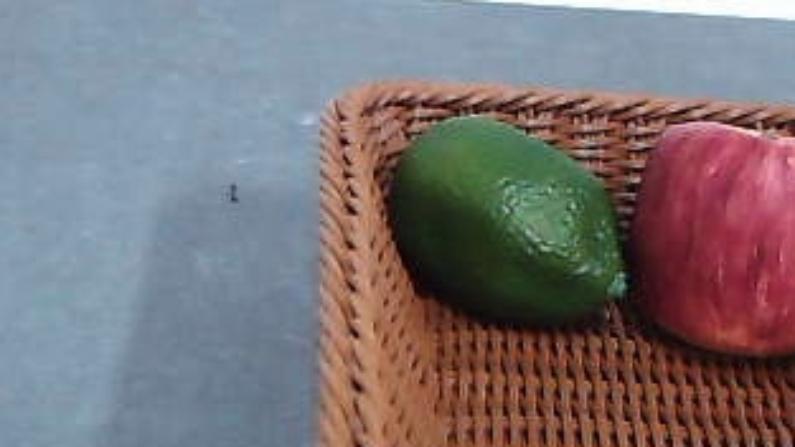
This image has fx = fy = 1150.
If paper is unrolled rightward across the image from beyond both, which of the green fruit at column 499, row 217 or the apple at column 753, row 222 vanishes under it first?
a. the green fruit
b. the apple
Answer: a.
Suppose the green fruit at column 499, row 217 stays put and the apple at column 753, row 222 gets nudged away from it. Seen from the camera, does the apple at column 753, row 222 slide left or right?
a. left
b. right
Answer: b.
